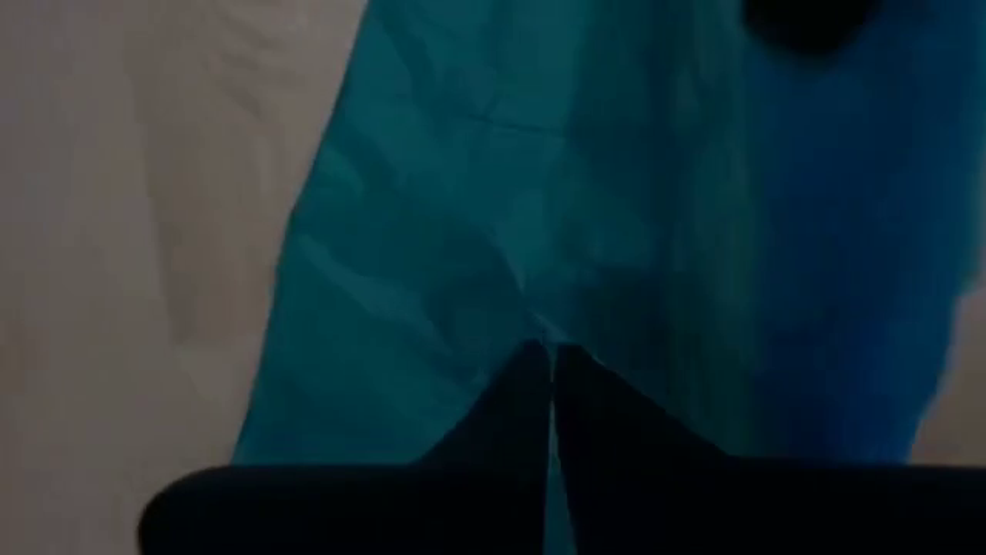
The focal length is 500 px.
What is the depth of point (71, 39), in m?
0.141
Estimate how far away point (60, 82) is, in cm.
13.9
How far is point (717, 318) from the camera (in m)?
0.142
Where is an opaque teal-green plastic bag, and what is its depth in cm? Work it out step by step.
Location: (526, 207)
Edge pixels: (288, 232), (754, 232)
Apparent size = 754 − 288 = 466 px
Actual size ≈ 13.3 cm
Depth = focal length × actual size ÷ apparent size = 500 × 13.3 ÷ 466 = 14.3 cm
